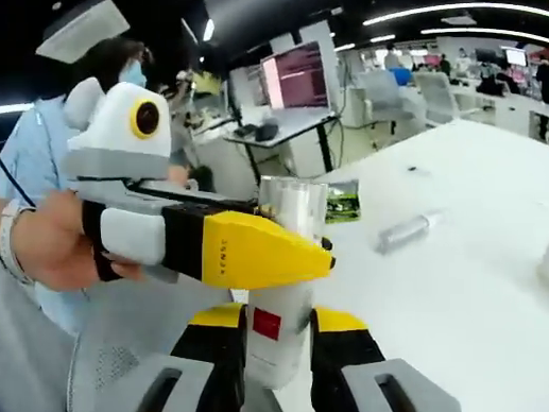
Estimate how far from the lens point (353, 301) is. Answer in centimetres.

25.3 cm

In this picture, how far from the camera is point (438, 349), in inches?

6.0 in

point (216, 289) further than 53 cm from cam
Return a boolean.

False

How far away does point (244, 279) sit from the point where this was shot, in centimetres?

7.6 cm

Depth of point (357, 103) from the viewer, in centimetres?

279.2 cm

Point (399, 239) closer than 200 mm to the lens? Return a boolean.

False

